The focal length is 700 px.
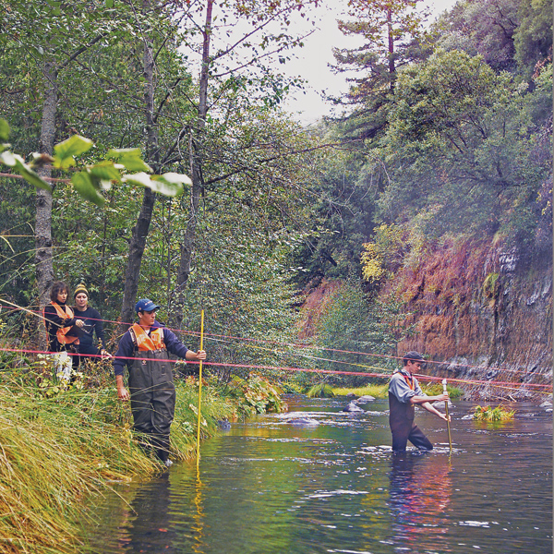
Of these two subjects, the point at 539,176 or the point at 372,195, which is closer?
the point at 539,176

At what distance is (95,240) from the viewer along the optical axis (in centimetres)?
1545

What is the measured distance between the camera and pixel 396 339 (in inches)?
1334

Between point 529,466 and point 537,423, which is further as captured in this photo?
point 537,423

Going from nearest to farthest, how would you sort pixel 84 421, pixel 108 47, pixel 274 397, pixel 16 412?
pixel 16 412
pixel 84 421
pixel 108 47
pixel 274 397

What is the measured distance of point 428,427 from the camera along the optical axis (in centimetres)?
1474

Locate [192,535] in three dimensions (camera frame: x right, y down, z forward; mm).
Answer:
(-628, 1926, 5176)

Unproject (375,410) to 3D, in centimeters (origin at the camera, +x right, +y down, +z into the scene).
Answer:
(296, 402, 2097)

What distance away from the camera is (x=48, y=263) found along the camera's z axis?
37.0 feet

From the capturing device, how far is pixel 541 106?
79.4 feet

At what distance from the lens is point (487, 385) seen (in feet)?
79.8

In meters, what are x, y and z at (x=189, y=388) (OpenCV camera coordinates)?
(-1.48, 1.89, 11.80)

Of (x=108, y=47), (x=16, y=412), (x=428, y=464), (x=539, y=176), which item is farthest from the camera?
(x=539, y=176)

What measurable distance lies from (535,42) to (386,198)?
8.68 metres

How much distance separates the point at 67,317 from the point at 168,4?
6.50 metres

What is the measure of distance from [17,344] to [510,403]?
61.1ft

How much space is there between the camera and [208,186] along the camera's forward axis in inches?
507

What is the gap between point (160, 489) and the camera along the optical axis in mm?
6879

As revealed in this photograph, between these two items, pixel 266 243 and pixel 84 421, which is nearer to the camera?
pixel 84 421

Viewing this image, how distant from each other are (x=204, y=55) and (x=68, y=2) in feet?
11.1

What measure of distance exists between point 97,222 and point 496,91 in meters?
15.1

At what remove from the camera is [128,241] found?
16.6 m

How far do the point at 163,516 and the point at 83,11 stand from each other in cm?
707
